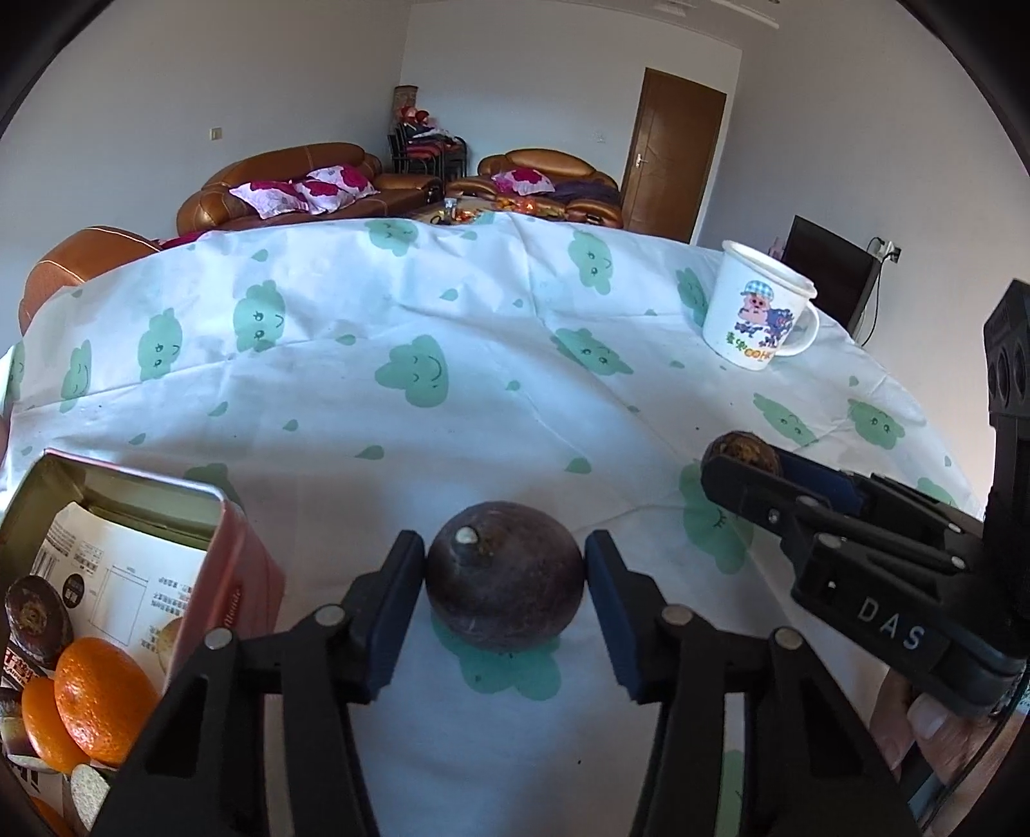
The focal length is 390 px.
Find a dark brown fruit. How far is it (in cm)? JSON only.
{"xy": [502, 568], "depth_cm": 10.1}
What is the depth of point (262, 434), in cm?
17.8
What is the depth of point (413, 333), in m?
0.256
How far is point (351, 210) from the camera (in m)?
2.055
